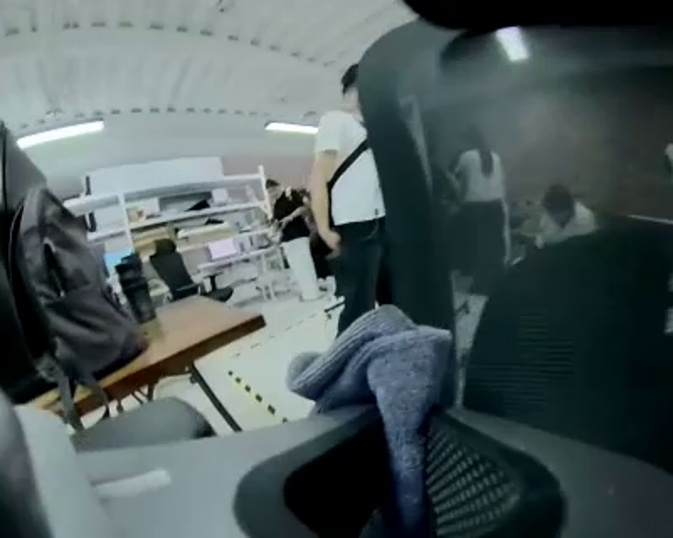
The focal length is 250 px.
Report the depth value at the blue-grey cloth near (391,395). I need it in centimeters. Roughly 8.5 centimetres.
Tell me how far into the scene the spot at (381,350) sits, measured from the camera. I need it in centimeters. I'd say 9.0 centimetres.
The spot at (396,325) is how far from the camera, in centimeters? Looks like 9.3 centimetres.
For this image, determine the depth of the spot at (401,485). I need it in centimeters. It's 7.8 centimetres away.
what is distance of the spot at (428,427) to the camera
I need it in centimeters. Roughly 8.3 centimetres.
